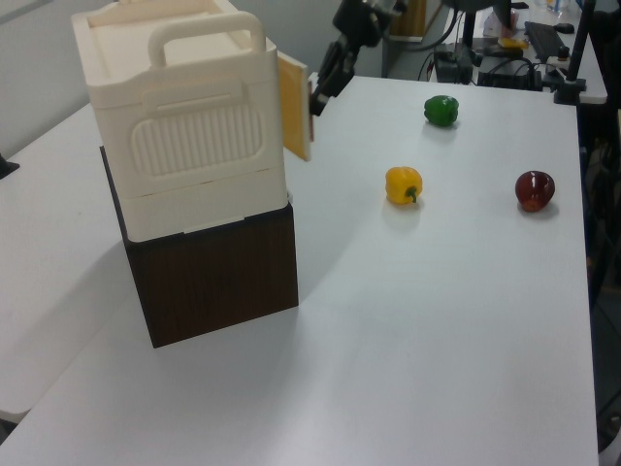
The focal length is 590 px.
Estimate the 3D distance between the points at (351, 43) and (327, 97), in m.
0.093
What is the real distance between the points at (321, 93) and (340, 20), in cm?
10.8
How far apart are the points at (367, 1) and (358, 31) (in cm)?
4.1
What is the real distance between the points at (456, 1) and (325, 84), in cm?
21.9
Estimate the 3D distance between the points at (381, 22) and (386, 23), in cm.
1.2
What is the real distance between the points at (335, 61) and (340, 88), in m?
0.041
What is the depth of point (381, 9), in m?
0.818
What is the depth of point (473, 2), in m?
0.714
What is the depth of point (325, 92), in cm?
88.7
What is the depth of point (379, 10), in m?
0.819
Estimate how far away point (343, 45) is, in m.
0.851
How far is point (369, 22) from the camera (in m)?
0.821
